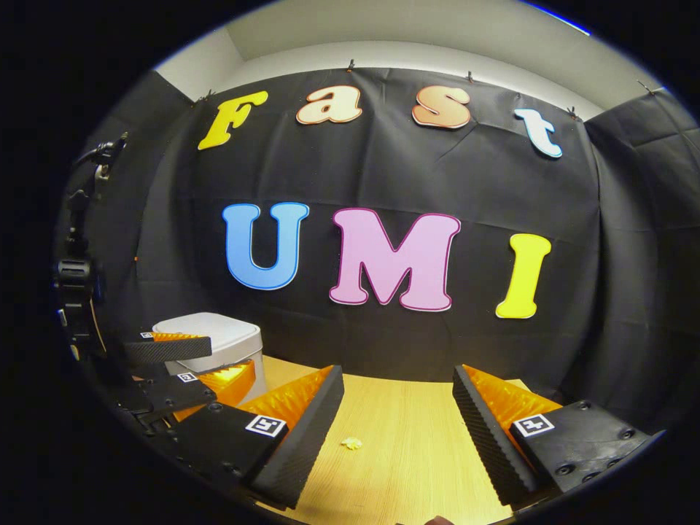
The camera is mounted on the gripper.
Looking at this photo, is the bin farther from the camera than pixel (402, 104)? Write 1 for yes and 0 for no.
0
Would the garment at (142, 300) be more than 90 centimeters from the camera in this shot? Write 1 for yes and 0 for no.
No garment in view, so I can't say.
Camera distance of the paper at (352, 442)?
It's 37.5 centimeters away.
Is pixel (271, 211) set back farther from the camera than pixel (483, 243)? Write 1 for yes and 0 for no.
1
From the camera's point of view, which is nearer: pixel (579, 296) or pixel (407, 443)?
Going with pixel (407, 443).
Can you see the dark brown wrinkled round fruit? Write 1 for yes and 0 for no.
0
